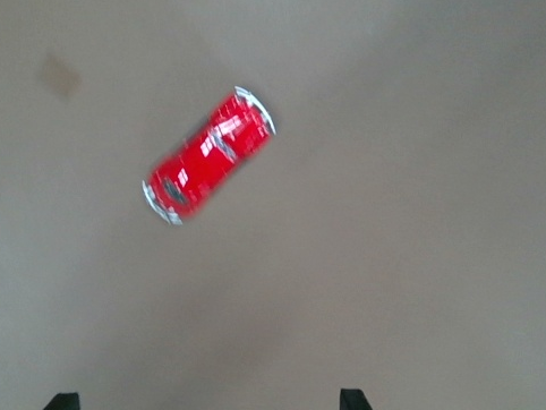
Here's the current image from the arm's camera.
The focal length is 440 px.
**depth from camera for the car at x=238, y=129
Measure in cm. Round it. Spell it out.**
thirty-five centimetres

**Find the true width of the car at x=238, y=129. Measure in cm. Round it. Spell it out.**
four centimetres

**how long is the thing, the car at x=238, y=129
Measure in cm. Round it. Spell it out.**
twelve centimetres

